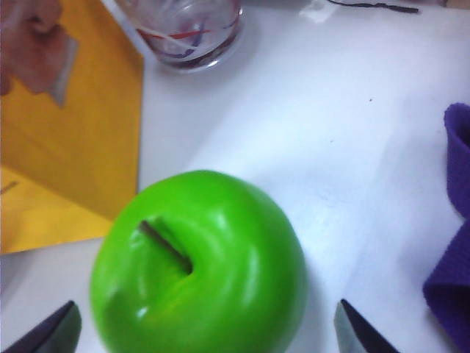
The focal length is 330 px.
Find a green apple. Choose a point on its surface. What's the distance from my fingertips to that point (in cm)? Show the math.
Where the fingertips would meet: at (208, 305), depth ~ 9.6 cm
Green apple: at (199, 265), depth ~ 10.8 cm
Ahead = object depth - fingertip depth = 10.8 - 9.6 = 1.2 cm
Right of the fingertips ~ -0.4 cm
Down from the fingertips ~ -0.8 cm
Total distance = sqrt(ahead**2 + right**2 + down**2) = sqrt(1.2**2 + (-0.4)**2 + (-0.8)**2) = 1.5 cm
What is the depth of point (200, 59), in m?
0.235
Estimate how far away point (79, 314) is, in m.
0.086
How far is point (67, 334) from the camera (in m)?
0.083
